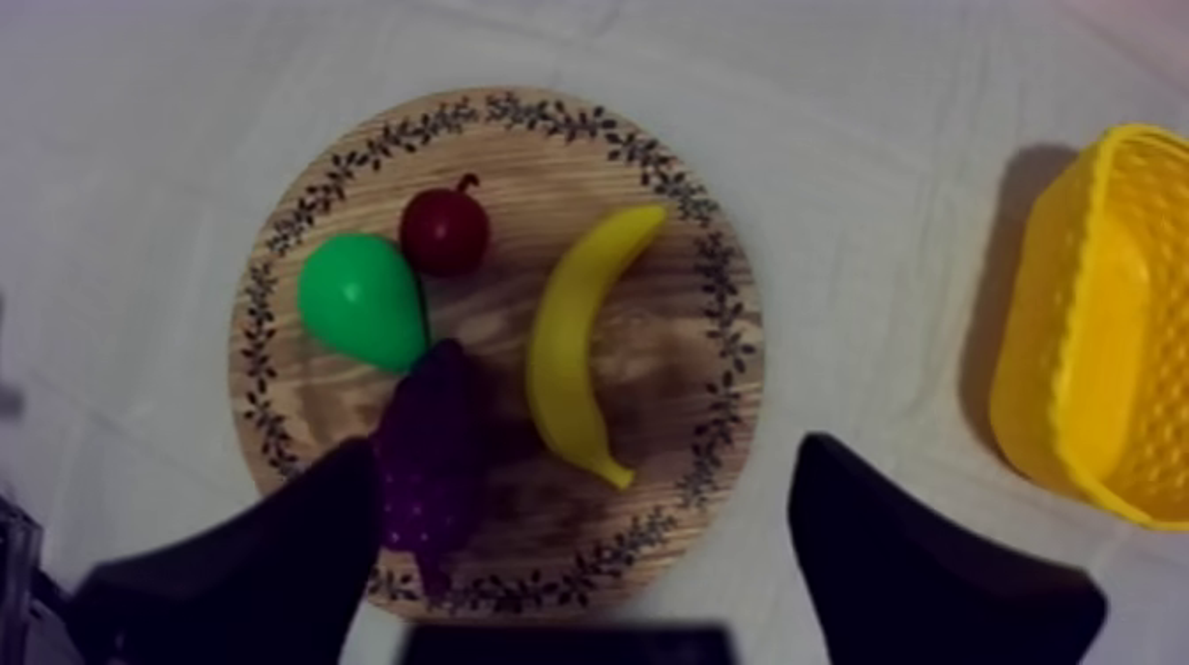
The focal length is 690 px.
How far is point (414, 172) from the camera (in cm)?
37.5
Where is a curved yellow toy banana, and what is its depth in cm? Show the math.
Pixel: (575, 354)
Opposite edges: (574, 464), (604, 218)
Size in the image = sqrt((604 - 574)^2 + (464 - 218)^2) = 248 px
Physical size ≈ 12.5 cm
Distance from the camera = focal length * physical size / size in the image = 690 * 12.5 / 248 = 34.8 cm
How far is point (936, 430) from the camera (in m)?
0.374
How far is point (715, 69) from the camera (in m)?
0.390
